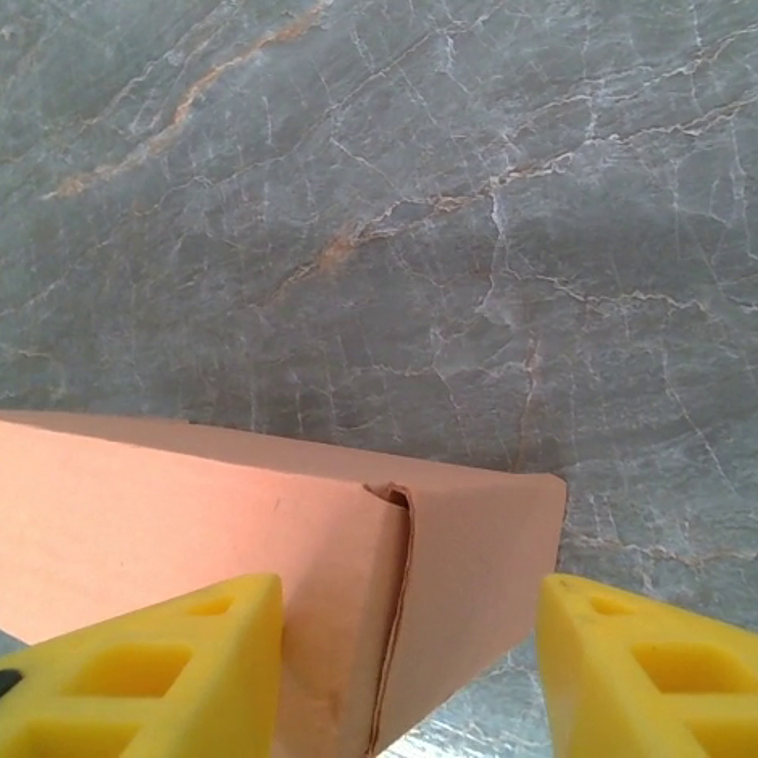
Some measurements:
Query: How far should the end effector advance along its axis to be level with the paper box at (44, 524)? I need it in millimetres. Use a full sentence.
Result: The fingertips would draw even with the paper box at (44, 524) after a forward move of 31 millimetres.
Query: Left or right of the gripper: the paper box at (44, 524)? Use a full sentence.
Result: To center on the paper box at (44, 524), the arm must translate left.
